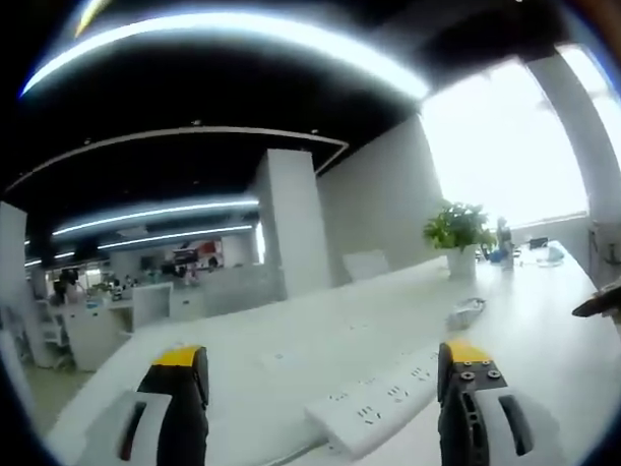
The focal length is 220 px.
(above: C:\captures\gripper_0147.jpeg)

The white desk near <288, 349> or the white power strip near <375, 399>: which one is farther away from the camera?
white desk
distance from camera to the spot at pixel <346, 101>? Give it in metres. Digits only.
2.21
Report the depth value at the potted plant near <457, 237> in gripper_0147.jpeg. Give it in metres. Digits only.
0.72
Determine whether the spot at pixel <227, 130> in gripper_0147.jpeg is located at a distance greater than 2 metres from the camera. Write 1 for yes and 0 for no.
1
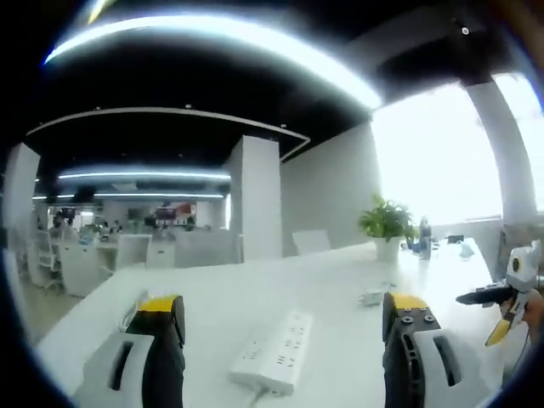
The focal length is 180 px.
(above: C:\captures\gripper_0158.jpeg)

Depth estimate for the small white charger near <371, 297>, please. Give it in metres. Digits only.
0.38
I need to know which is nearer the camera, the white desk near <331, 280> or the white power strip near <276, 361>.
white power strip
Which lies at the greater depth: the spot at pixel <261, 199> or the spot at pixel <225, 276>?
spot at pixel <261, 199>
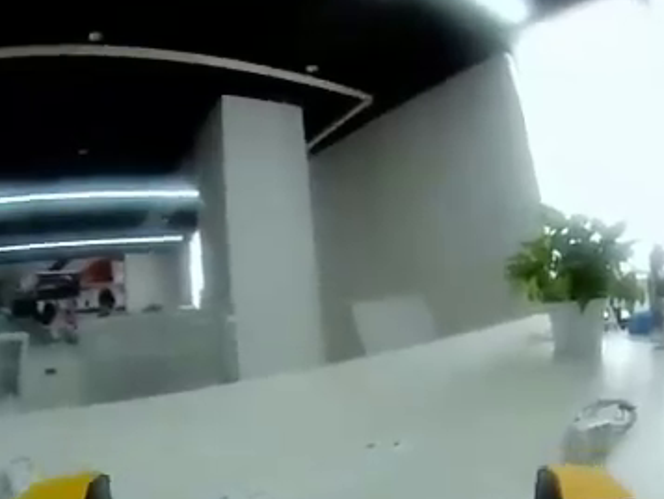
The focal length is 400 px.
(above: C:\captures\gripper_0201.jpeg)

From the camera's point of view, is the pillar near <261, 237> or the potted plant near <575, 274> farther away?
pillar
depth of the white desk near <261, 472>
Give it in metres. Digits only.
0.39
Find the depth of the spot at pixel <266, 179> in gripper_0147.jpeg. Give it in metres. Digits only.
2.93
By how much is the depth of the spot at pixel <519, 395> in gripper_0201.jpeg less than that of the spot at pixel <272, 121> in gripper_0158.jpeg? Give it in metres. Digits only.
2.08
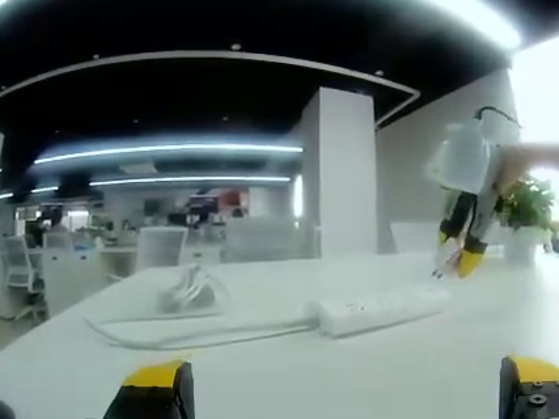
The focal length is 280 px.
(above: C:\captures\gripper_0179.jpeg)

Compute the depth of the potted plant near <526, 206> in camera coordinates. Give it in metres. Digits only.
0.67
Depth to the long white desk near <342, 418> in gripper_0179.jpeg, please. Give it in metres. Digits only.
0.14
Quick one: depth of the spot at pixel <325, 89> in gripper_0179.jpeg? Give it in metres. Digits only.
3.10
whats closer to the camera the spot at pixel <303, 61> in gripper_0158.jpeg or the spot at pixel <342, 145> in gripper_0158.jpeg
spot at pixel <303, 61> in gripper_0158.jpeg
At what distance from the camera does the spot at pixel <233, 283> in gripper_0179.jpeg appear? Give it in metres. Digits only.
0.57
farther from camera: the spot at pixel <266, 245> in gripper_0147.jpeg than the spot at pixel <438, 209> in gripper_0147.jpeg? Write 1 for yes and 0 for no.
1
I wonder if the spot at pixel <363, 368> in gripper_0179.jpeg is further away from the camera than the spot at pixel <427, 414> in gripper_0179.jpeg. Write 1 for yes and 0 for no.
1
